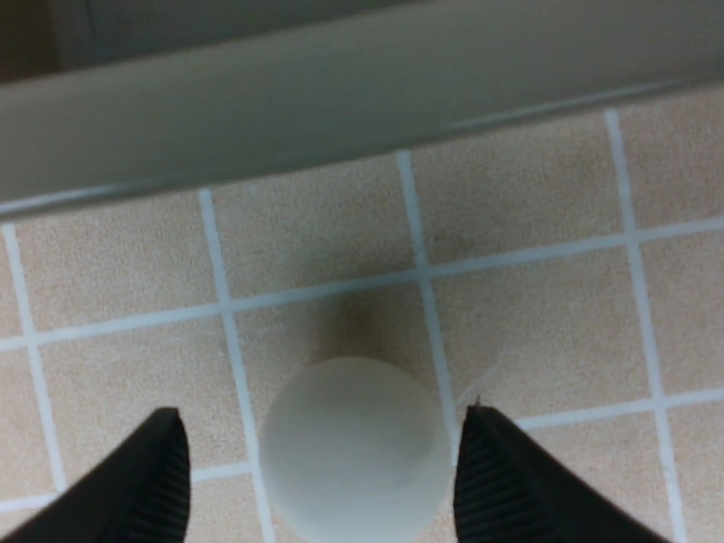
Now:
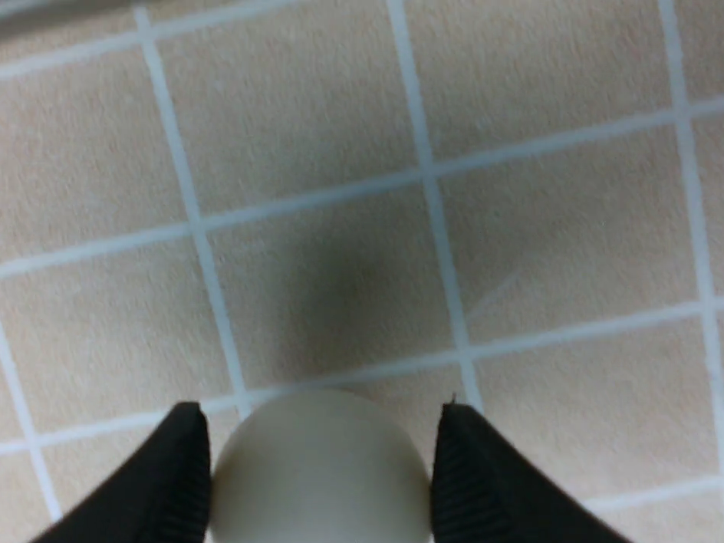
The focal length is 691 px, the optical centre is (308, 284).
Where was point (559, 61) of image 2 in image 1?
[533, 191]
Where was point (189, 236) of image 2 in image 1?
[218, 316]
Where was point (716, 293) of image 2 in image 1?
[665, 392]
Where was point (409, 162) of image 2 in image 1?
[408, 264]
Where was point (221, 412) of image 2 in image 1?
[235, 477]
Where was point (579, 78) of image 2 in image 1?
[549, 205]
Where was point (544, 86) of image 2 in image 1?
[521, 209]
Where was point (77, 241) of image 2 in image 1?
[119, 315]
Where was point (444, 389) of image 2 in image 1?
hidden
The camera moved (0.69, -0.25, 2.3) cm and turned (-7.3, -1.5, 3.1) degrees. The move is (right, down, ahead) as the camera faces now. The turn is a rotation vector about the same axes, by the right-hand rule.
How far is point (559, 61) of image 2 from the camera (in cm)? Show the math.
Match in image 1: (533, 191)
Lens distortion: small
Without the rotation = (533, 191) rotated by (7.3, 1.5, -3.1) degrees = (552, 85)
Shift in y = 85 - 61 = 24 px
Pixels from centre = 85 - 284 = -199 px
Depth = (focal length · move down - pixels from centre · move ahead) / shift = (691 · (-0.25) - (-199) · 2.3) / 24 = (-172.75 - (-457.7)) / 24 = 284.95 / 24 = 11.9 cm
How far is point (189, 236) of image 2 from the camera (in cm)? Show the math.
Match in image 1: (218, 316)
Lens distortion: small
Without the rotation = (218, 316) rotated by (7.3, 1.5, -3.1) degrees = (236, 232)
Shift in x = 236 - 189 = 47 px
Pixels from centre = 236 - 308 = -72 px
Depth = (focal length · move right - pixels from centre · move ahead) / shift = (691 · 0.69 - (-72) · 2.3) / 47 = (476.79 - (-165.6)) / 47 = 642.39 / 47 = 13.7 cm
